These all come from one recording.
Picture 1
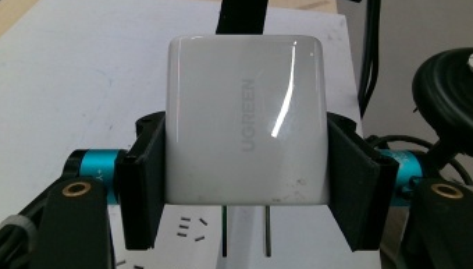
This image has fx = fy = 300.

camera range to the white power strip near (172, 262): 8.7 inches
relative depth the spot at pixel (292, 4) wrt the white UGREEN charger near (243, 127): 16.9 inches
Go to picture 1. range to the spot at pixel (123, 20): 17.7 inches
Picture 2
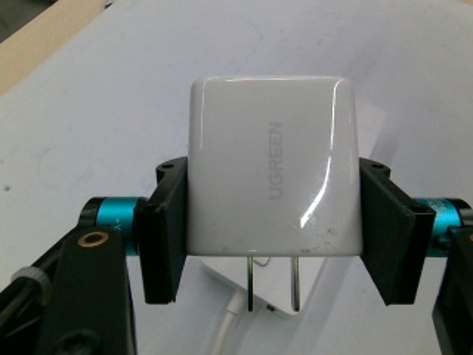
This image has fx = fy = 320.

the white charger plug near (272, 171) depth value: 3.6 inches
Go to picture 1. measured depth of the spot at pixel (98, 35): 16.7 inches
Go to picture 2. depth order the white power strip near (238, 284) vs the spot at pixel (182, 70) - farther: The spot at pixel (182, 70)
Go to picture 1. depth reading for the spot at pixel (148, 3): 18.8 inches
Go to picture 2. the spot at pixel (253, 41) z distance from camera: 15.5 inches
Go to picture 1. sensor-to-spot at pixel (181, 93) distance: 3.6 inches
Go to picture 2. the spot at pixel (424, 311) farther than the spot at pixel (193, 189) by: 6.3 inches
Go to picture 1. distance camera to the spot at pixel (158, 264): 8.6 inches
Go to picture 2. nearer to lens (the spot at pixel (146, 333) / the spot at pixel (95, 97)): The spot at pixel (146, 333)
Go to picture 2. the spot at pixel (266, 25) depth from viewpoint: 16.1 inches
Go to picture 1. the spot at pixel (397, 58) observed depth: 58.7 inches
